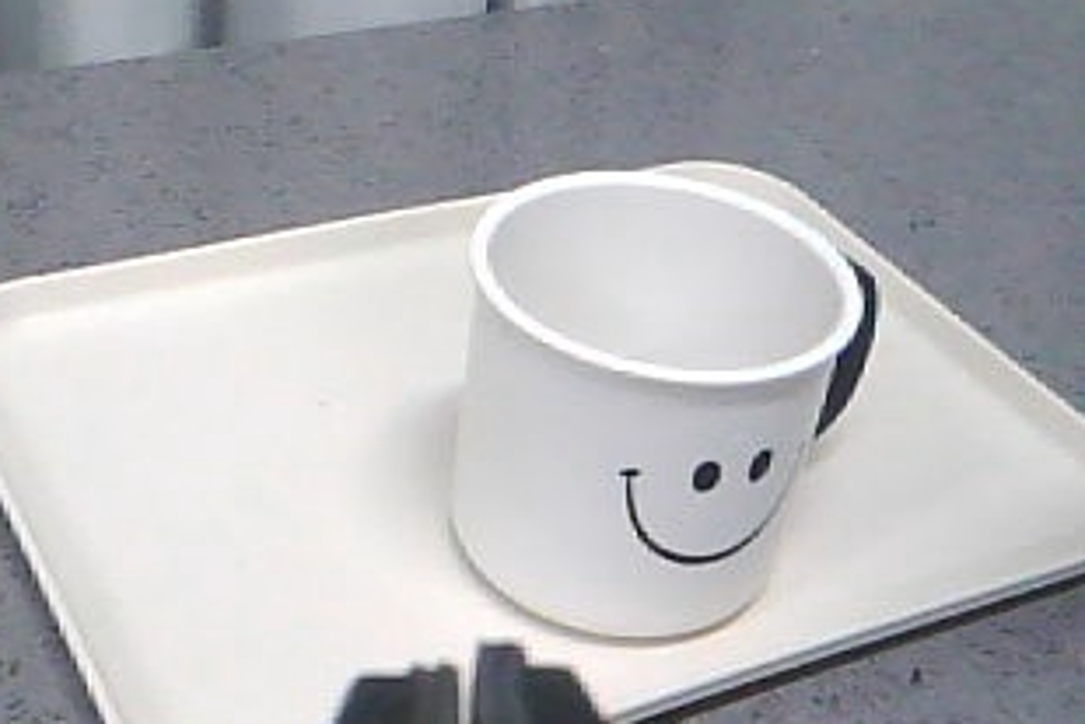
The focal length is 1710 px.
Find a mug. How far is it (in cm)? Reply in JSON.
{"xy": [673, 337], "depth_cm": 46.2}
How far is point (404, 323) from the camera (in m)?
0.53
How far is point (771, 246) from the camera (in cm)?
43.3
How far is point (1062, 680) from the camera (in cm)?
44.0
